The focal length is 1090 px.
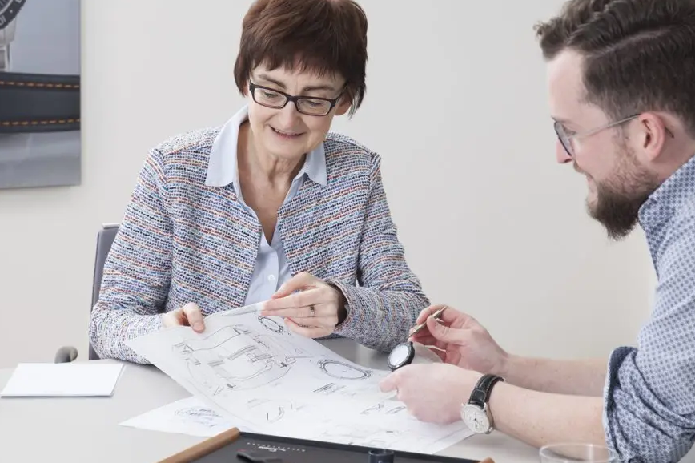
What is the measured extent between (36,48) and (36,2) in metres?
0.14

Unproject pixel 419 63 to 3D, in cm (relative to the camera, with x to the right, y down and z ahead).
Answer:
(28, -65, 420)

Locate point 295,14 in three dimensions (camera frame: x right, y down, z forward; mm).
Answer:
(-109, -451, 2263)

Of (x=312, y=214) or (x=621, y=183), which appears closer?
(x=621, y=183)

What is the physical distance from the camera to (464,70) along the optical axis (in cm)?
430

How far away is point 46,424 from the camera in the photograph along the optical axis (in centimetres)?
166

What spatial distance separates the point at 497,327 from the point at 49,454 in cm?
316

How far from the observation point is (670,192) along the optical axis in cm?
149

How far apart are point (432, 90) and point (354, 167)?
5.98ft

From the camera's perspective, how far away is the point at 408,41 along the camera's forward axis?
4.16 m

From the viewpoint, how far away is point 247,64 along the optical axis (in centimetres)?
231

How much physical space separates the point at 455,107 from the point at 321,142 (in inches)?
77.4

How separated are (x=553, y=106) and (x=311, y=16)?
799 mm

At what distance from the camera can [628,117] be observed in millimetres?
1531

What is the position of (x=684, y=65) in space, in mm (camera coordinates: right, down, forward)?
(464, -229, 1499)

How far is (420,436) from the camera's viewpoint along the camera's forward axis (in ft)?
5.23

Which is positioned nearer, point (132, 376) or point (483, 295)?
point (132, 376)

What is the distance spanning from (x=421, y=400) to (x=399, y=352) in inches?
10.4

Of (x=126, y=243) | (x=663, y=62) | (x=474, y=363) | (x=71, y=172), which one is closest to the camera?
(x=663, y=62)

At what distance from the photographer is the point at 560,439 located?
4.92ft

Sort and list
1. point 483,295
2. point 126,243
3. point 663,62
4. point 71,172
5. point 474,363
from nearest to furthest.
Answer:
1. point 663,62
2. point 474,363
3. point 126,243
4. point 71,172
5. point 483,295

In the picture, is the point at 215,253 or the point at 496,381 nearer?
the point at 496,381

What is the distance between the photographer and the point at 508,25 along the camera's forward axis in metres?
4.36
